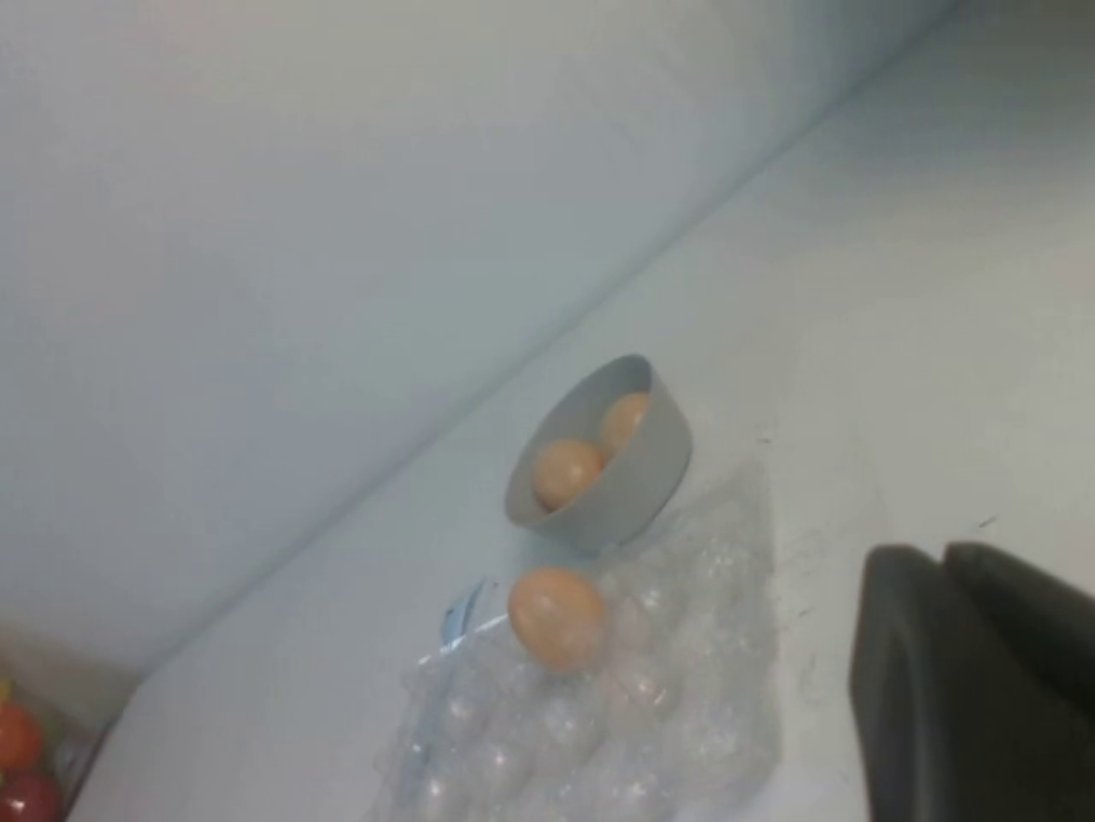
Input: To grasp the bowl, what opening width is needed? Reply in plain English.
Output: I'd put it at 108 mm.
Input: Range to the bowl? Reply in plain English.
Output: 548 mm, roughly.
